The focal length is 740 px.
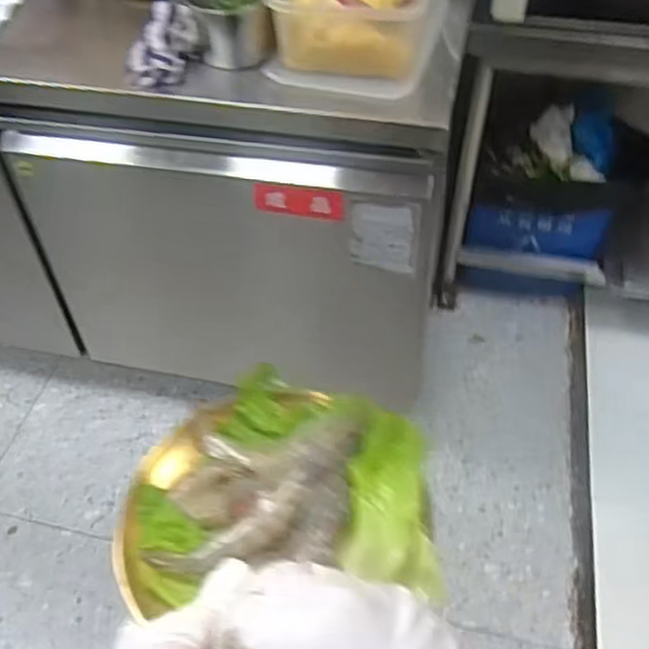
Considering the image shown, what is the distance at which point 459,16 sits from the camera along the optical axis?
125.8 cm

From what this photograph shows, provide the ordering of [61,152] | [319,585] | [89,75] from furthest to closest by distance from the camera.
[89,75], [61,152], [319,585]

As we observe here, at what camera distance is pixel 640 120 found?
165.7 centimetres

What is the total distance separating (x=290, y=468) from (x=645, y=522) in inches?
49.16

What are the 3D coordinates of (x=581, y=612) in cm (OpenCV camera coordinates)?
(45.5, 51.0, 134.4)

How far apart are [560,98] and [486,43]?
341 millimetres

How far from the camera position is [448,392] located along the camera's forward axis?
1.640 metres

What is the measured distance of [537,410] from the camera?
1626 mm

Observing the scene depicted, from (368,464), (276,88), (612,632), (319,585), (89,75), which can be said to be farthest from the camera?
(89,75)

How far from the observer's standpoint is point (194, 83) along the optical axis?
1.072 metres

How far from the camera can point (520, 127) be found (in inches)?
60.15

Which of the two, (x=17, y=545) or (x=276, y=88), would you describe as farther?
(x=17, y=545)

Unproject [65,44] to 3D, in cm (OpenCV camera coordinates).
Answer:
(-51.7, -56.0, 143.1)

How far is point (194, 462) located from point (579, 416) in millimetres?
1335

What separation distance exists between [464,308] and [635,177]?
475 millimetres

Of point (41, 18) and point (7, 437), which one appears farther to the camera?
point (7, 437)

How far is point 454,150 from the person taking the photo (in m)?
1.487

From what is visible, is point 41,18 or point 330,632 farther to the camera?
point 41,18

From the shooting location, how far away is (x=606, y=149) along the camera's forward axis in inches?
60.91

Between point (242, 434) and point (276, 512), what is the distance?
0.209 feet

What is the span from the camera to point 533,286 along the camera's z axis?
6.062 feet

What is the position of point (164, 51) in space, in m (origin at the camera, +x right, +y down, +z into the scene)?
(-0.226, -0.388, 1.022)

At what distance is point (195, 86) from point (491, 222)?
82.1 centimetres
